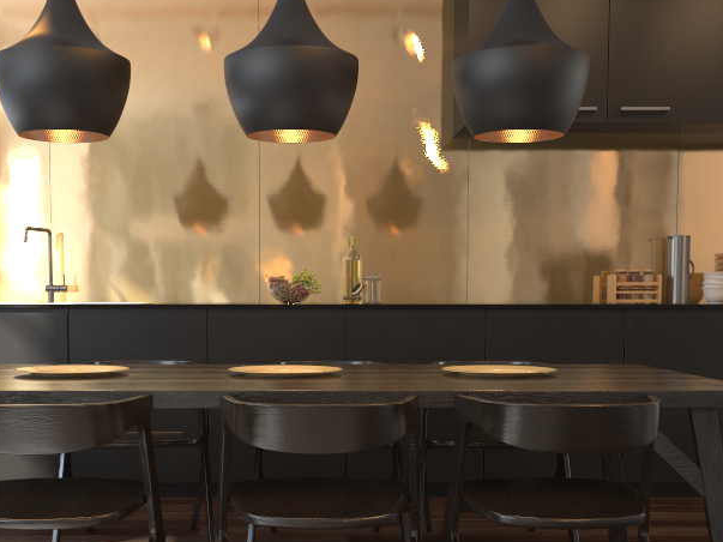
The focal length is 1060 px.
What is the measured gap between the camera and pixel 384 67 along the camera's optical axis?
554cm

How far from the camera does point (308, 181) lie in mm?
5502

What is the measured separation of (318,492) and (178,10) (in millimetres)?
3419

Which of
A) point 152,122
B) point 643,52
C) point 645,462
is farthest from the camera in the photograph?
point 152,122

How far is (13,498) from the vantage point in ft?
8.71

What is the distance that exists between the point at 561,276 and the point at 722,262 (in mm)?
830

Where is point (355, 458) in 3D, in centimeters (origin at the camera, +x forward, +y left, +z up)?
(478, 3, -85)

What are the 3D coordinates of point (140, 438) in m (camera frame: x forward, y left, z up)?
(2.64, 0.56, -0.42)

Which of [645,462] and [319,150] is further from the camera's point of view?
[319,150]

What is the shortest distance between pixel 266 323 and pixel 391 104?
1439 millimetres

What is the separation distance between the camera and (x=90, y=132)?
3418 millimetres

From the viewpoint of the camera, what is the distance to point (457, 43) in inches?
214

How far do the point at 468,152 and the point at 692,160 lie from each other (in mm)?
1148

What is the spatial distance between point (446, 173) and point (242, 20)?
1.29 metres

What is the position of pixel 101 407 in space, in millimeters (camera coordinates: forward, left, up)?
(2442, 610, -318)

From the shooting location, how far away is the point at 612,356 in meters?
4.85

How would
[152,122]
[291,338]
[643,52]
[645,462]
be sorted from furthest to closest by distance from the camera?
1. [152,122]
2. [643,52]
3. [291,338]
4. [645,462]

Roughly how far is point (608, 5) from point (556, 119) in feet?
6.99

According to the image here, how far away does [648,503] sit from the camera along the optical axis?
9.07 feet

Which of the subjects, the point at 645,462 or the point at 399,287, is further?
the point at 399,287

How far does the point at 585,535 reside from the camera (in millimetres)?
4074

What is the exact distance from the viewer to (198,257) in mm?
5458
